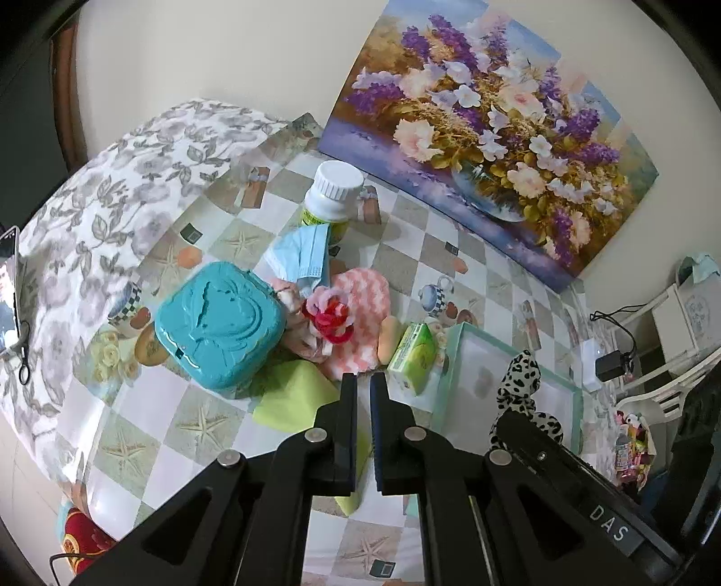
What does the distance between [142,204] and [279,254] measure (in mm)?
236

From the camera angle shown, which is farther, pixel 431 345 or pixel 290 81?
pixel 290 81

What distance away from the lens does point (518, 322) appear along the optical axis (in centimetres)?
41.0

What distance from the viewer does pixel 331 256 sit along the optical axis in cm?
34.2

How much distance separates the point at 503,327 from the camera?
0.39m

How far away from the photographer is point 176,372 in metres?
0.22

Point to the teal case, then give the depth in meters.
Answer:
(218, 321), 0.170 meters

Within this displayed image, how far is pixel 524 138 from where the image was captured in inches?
13.23

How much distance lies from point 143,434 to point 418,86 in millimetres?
574

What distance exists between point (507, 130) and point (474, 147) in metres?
0.07

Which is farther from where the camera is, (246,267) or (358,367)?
(246,267)

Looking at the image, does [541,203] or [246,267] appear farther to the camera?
[541,203]

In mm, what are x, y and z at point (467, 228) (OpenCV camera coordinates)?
(205, -154, 481)

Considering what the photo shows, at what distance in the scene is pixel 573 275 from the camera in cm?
47.6

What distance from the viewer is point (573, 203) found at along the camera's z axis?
378 mm

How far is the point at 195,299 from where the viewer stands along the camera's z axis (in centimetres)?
16.9

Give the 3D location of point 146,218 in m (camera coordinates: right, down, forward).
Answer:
(-0.281, -0.121, 0.271)

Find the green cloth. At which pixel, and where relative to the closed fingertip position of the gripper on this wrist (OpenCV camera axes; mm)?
(293, 398), offset (-57, 43, 99)

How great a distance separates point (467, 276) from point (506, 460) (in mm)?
383
